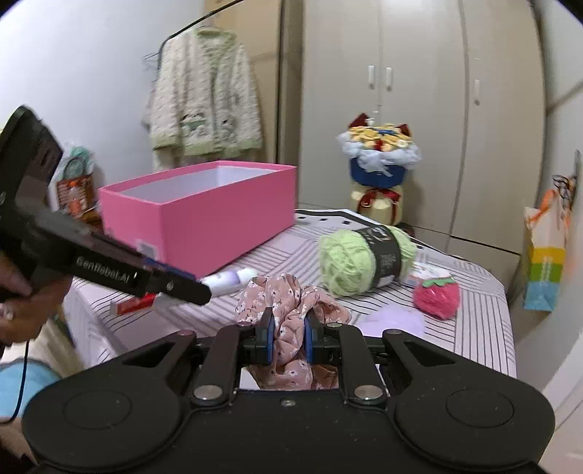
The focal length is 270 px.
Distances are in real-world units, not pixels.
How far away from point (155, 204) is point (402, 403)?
27.3cm

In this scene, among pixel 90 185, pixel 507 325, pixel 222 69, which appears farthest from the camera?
pixel 90 185

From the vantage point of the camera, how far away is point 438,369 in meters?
0.06

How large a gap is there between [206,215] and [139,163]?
1.53m

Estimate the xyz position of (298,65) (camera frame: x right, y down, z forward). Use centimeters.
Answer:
(6.1, -100.5, 119.9)

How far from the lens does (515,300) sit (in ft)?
2.66

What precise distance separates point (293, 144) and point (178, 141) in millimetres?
607

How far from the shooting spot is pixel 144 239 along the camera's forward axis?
0.29m

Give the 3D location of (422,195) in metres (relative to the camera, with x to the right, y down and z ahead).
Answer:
(0.535, -0.226, 0.965)

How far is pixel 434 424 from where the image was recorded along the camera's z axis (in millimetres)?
42

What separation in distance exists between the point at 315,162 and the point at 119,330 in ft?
3.51

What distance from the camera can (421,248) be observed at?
0.48 metres

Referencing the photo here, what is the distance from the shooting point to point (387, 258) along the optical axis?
0.30m

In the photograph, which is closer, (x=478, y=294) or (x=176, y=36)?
(x=478, y=294)

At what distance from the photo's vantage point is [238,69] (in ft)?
3.59

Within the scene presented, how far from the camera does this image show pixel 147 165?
1.53m

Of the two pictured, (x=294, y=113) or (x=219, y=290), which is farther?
(x=294, y=113)

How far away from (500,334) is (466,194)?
2.697ft

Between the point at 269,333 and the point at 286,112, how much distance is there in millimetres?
1383

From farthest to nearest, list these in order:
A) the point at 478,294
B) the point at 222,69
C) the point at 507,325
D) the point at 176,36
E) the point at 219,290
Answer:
the point at 222,69, the point at 176,36, the point at 478,294, the point at 507,325, the point at 219,290

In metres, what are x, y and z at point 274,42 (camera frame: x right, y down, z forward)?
(-0.066, -1.096, 1.099)

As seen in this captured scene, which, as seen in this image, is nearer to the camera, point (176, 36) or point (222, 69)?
point (176, 36)

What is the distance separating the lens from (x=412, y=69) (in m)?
0.79
